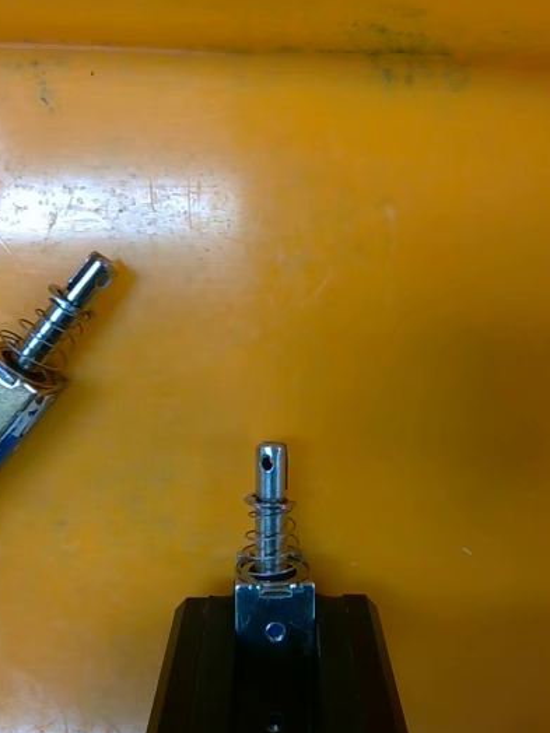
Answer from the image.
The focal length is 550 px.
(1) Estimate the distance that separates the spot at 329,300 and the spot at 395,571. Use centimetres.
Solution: Roughly 5.4 centimetres in a straight line.
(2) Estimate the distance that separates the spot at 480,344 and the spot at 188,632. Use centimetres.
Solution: Roughly 7.3 centimetres in a straight line.
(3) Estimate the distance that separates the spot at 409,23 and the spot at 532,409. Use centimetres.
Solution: Roughly 7.1 centimetres in a straight line.
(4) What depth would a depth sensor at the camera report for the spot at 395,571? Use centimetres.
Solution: I'd say 10.7 centimetres.
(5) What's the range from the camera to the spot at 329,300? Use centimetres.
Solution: It's roughly 10.2 centimetres from the lens.
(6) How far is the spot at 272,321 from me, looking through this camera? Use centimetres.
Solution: That's 10.2 centimetres.
